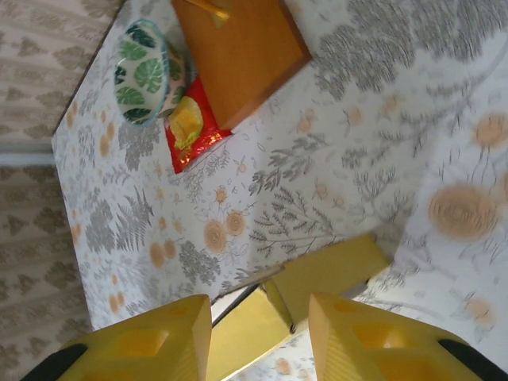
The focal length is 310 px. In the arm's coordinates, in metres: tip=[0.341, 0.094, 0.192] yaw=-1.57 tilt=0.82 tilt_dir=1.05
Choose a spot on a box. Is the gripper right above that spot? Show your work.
Box: at (268, 313)
Where the gripper would land: (424, 225)
Gap right in the image ≈ -0.037 m
Gap up in the image ≈ -0.030 m
Image right, in the arm's axes = (cos(yaw), sin(yaw)) = (cos(-1.57), sin(-1.57)) = (0.001, -1.000)
Image up, in the arm's axes = (-sin(yaw), cos(yaw)) = (1.000, 0.001)
Move = gap right × image right + gap up × image up = -0.037 × (0.001, -1.000) + (-0.030) × (1.000, 0.001) = (-0.030, 0.037) m
Target = tip + move = (0.341, 0.094) + (-0.030, 0.037) = (0.311, 0.131) m
Length of the move = √((-0.030)² + 0.037²) = 0.048 m
Lined up (within 0.02 m)? 0.048 ≥ 0.02, so no
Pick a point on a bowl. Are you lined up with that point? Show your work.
Bowl: at (151, 67)
Where the gripper would land: (424, 225)
Gap right in the image ≈ -0.326 m
Gap up in the image ≈ 0.180 m
Image right, in the arm's axes = (cos(yaw), sin(yaw)) = (cos(-1.57), sin(-1.57)) = (0.001, -1.000)
Image up, in the arm's axes = (-sin(yaw), cos(yaw)) = (1.000, 0.001)
Move = gap right × image right + gap up × image up = -0.326 × (0.001, -1.000) + 0.180 × (1.000, 0.001) = (0.180, 0.326) m
Target = tip + move = (0.341, 0.094) + (0.180, 0.326) = (0.521, 0.420) m
Length of the move = √(0.180² + 0.326²) = 0.372 m
Lined up (within 0.02 m)? 0.372 ≥ 0.02, so no
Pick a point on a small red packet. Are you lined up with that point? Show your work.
Small red packet: at (193, 131)
Where the gripper would land: (424, 225)
Gap right in the image ≈ -0.246 m
Gap up in the image ≈ 0.088 m
Image right, in the arm's axes = (cos(yaw), sin(yaw)) = (cos(-1.57), sin(-1.57)) = (0.001, -1.000)
Image up, in the arm's axes = (-sin(yaw), cos(yaw)) = (1.000, 0.001)
Move = gap right × image right + gap up × image up = -0.246 × (0.001, -1.000) + 0.088 × (1.000, 0.001) = (0.088, 0.246) m
Target = tip + move = (0.341, 0.094) + (0.088, 0.246) = (0.429, 0.340) m
Length of the move = √(0.088² + 0.246²) = 0.261 m
Lined up (within 0.02 m)? 0.261 ≥ 0.02, so no
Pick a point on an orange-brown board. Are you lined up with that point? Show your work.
Orange-brown board: at (248, 57)
Where the gripper would land: (424, 225)
Gap right in the image ≈ -0.152 m
Gap up in the image ≈ 0.150 m
Image right, in the arm's axes = (cos(yaw), sin(yaw)) = (cos(-1.57), sin(-1.57)) = (0.001, -1.000)
Image up, in the arm's axes = (-sin(yaw), cos(yaw)) = (1.000, 0.001)
Move = gap right × image right + gap up × image up = -0.152 × (0.001, -1.000) + 0.150 × (1.000, 0.001) = (0.150, 0.152) m
Target = tip + move = (0.341, 0.094) + (0.150, 0.152) = (0.491, 0.246) m
Length of the move = √(0.150² + 0.152²) = 0.214 m
Lined up (within 0.02 m)? 0.214 ≥ 0.02, so no
